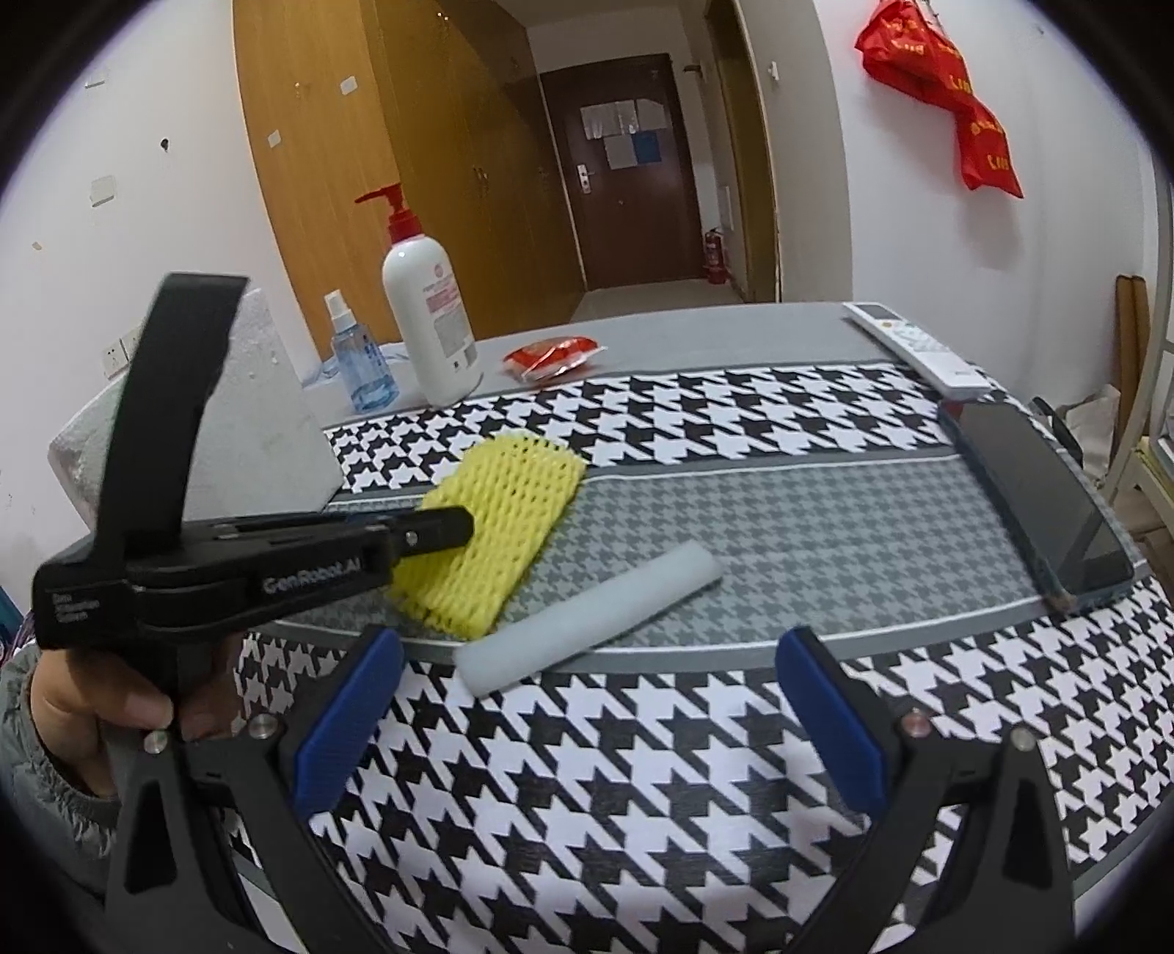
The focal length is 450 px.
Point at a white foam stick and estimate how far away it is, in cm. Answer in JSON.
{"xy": [605, 610], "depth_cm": 16.4}
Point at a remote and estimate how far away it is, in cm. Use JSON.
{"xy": [935, 362], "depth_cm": 24.6}
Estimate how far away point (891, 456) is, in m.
0.209
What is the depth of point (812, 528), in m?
0.186
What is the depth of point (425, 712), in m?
0.152
